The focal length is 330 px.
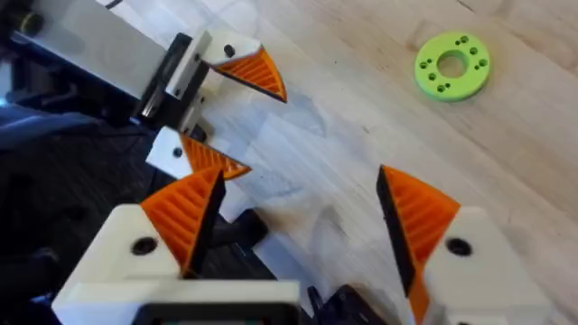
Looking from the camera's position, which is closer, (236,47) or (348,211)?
(236,47)

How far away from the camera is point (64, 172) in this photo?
63.89 inches

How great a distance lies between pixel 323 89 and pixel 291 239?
8.71 inches

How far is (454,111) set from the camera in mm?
431

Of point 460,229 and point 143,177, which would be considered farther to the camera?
point 143,177

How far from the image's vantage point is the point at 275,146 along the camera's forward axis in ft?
1.614

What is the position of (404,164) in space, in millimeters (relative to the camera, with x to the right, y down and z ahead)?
(148, 9, 441)

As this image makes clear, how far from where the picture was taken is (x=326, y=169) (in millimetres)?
468

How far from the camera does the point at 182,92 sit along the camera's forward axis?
0.329 meters

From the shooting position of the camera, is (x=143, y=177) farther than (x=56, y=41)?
Yes

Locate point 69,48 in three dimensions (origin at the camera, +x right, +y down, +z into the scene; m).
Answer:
(-0.178, -0.088, 0.264)

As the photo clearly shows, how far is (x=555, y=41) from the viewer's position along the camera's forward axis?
40.9 cm

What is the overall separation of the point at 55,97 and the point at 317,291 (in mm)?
397

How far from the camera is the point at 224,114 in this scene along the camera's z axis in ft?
1.705

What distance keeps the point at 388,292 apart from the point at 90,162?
1608mm

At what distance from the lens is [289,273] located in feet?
1.530

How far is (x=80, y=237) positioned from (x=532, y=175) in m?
1.768

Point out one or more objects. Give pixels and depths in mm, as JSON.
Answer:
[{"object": "disc", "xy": [453, 63], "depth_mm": 433}]
